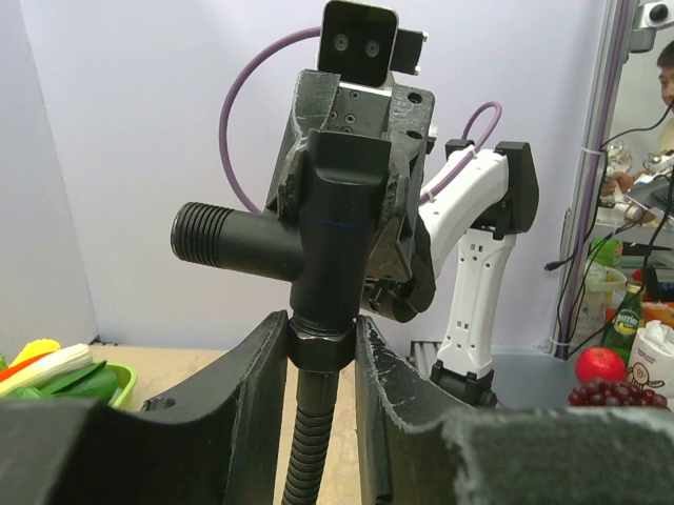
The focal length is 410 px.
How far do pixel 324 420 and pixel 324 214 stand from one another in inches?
3.02

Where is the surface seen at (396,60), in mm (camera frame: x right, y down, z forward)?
(30, -112, 235)

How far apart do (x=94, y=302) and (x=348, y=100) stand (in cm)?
95.6

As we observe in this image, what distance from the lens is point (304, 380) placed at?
0.142m

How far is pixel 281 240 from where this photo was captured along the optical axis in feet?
0.408

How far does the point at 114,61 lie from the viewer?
0.762 m

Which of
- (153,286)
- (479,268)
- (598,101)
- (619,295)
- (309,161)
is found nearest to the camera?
(309,161)

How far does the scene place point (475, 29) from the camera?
0.684 metres

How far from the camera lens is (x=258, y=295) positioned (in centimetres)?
89.6

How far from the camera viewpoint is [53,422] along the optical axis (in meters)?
0.032

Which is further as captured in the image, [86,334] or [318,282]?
[86,334]

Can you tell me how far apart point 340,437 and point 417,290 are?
0.426 m

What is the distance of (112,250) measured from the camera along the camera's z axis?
900mm

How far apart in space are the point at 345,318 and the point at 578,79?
75.8 centimetres

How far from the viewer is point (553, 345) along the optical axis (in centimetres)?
84.1

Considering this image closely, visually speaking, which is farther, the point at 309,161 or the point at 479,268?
the point at 479,268

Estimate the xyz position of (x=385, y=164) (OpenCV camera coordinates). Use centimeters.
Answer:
(1.2, -2.6, 11.8)

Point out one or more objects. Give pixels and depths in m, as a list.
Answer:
- nut (319,342): 0.133 m
- small black T-shaped fitting (337,221): 0.117 m
- thin black hose (305,442): 0.146 m
